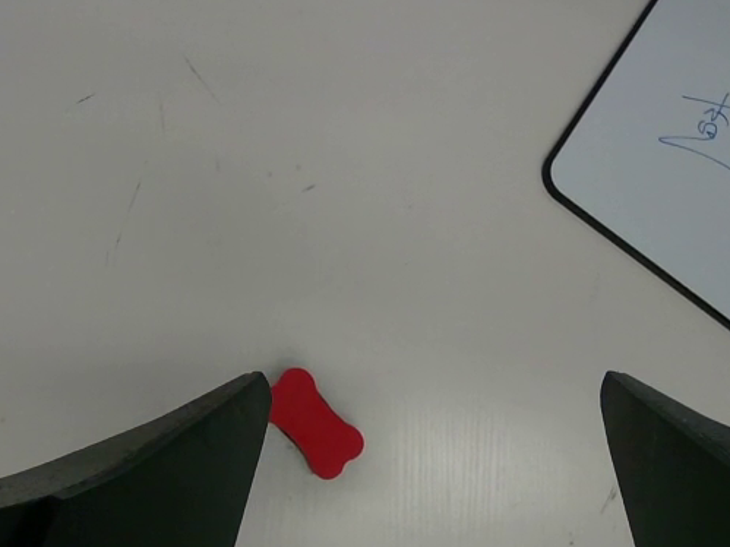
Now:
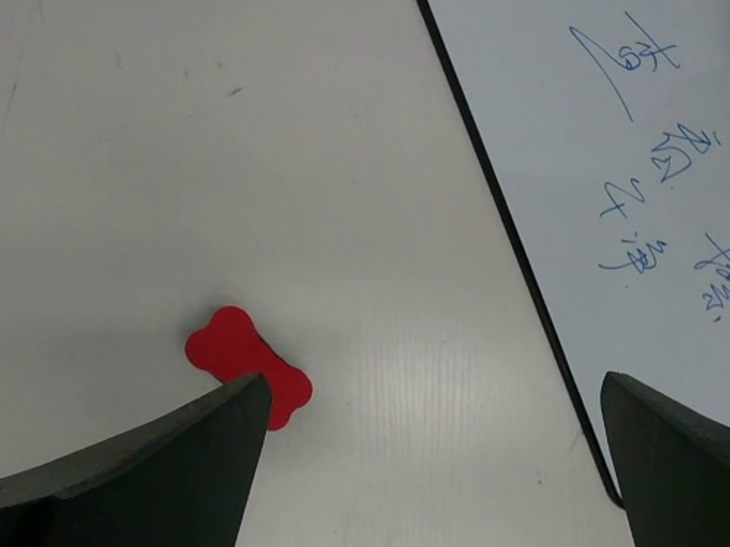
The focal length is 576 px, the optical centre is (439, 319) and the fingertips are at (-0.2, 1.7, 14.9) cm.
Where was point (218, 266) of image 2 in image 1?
[288, 332]
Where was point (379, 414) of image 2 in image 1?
[422, 470]
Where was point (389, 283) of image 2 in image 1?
[435, 352]
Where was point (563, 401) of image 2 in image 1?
[597, 467]
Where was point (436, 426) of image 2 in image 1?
[474, 484]
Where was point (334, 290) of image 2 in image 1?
[386, 357]
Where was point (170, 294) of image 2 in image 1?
[246, 356]
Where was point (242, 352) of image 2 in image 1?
[304, 409]
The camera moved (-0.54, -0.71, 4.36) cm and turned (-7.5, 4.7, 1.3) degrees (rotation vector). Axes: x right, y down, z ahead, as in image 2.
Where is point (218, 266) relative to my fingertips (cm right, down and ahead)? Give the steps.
Same point in image 1: (288, 332)
Lens distortion: small
Corrected for the turn = (288, 332) rotated by (7.5, -4.7, -1.3) degrees = (235, 260)
Parallax in x = 235 − 218 = 17 px
Pixels from centre = 235 − 439 = -204 px
Depth = (focal length × move right − pixels from centre × move ahead) ÷ parallax = (576 × (-0.54) − (-204) × 4.36) ÷ 17 = (-311.04 − (-889.44)) ÷ 17 = 578.4 ÷ 17 = 34.0 cm
Right of the camera = (x − centre x) × depth ÷ focal length = (218 − 439) × 34.0 ÷ 576 = -13.0 cm
Down from the camera = (y − centre y) × depth ÷ focal length = (266 − 319) × 34.0 ÷ 576 = -3.1 cm
Offset = (right, down, depth) − fingertips = (-13.0, -3.1, 34.0) − (-0.2, 1.7, 14.9) = (-12.8, -4.8, 19.1) cm
Between the fingers? no
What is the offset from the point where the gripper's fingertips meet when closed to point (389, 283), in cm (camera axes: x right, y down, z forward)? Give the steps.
Same point in image 1: (435, 352)
Lens distortion: small
Corrected for the turn = (435, 352) rotated by (7.5, -4.7, -1.3) degrees = (387, 277)
Parallax in y = 277 − 283 = -6 px, too small to triangulate
Depth by eye ≈ 36.7 cm
Right of the camera = (x − centre x) × depth ÷ focal length = (389 − 439) × 36.7 ÷ 576 = -3.2 cm
Down from the camera = (y − centre y) × depth ÷ focal length = (283 − 319) × 36.7 ÷ 576 = -2.3 cm
Offset = (right, down, depth) − fingertips = (-3.2, -2.3, 36.7) − (-0.2, 1.7, 14.9) = (-3.0, -4.0, 21.8) cm
Between the fingers? no
